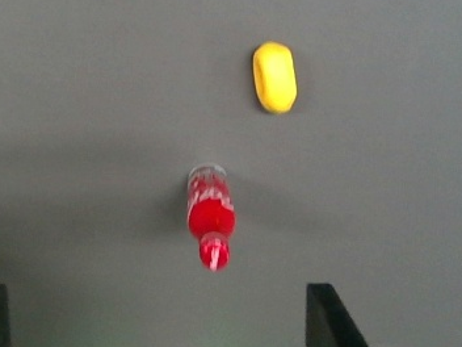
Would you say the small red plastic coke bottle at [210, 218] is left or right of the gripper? right
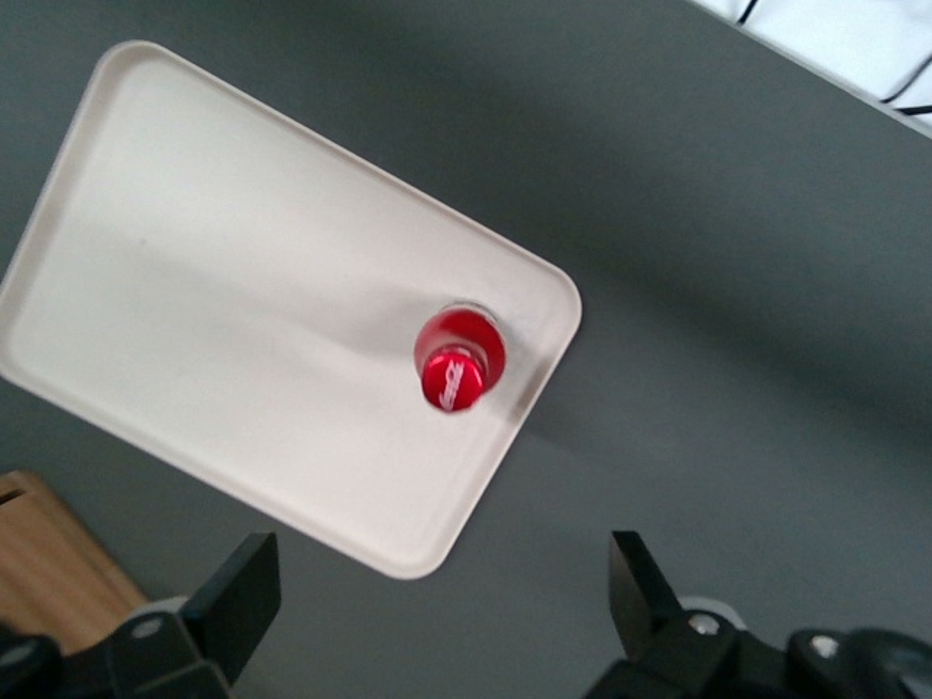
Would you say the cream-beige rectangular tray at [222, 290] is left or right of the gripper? left
